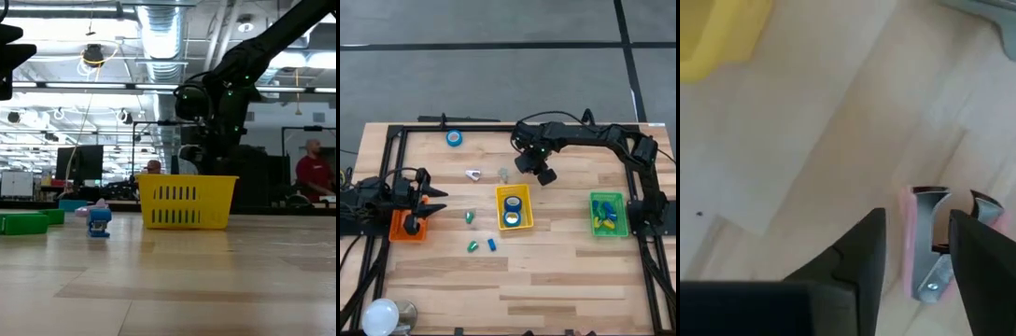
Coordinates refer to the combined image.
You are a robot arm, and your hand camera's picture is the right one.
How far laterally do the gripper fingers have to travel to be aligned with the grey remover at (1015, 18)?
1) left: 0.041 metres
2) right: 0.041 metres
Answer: 2
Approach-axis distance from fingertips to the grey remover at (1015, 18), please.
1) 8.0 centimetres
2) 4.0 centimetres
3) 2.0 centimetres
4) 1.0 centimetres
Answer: 2
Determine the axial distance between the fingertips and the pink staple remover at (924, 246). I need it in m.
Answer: 0.017 metres
